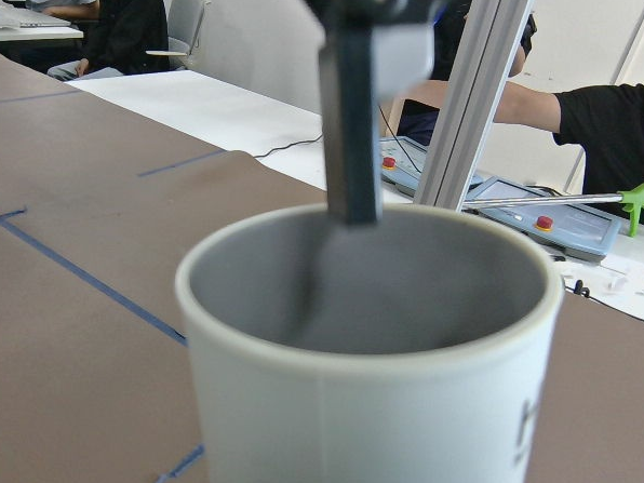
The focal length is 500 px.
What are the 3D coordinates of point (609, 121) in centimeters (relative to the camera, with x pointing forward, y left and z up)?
(113.6, -65.0, 27.1)

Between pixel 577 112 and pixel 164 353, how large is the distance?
108.4 centimetres

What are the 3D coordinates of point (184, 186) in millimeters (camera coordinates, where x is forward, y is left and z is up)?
(744, 206, 82)

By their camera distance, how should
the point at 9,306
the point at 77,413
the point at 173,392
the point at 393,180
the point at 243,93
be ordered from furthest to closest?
the point at 243,93 → the point at 393,180 → the point at 9,306 → the point at 173,392 → the point at 77,413

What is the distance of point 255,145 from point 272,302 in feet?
3.759

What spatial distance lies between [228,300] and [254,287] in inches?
0.41

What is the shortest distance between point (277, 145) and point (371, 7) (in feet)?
3.849

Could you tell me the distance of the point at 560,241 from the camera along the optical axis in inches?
38.37

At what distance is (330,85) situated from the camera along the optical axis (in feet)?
0.432

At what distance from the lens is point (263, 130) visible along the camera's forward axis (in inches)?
53.60

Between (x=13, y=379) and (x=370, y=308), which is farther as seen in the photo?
(x=13, y=379)

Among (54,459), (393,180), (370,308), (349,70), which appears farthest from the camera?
(393,180)

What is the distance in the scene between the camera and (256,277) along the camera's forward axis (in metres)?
0.138

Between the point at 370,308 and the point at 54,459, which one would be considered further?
the point at 54,459

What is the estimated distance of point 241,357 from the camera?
90 mm

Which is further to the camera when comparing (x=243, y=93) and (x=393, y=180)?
(x=243, y=93)

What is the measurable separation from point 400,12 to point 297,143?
120.8 centimetres

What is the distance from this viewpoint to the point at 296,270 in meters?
0.146

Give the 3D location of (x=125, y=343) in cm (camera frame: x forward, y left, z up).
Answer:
(44.6, 17.6, -9.1)

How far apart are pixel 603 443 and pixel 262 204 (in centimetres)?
50.2

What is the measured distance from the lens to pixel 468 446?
0.305 feet

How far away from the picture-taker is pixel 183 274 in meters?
0.113

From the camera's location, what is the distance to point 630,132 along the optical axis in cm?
112.7
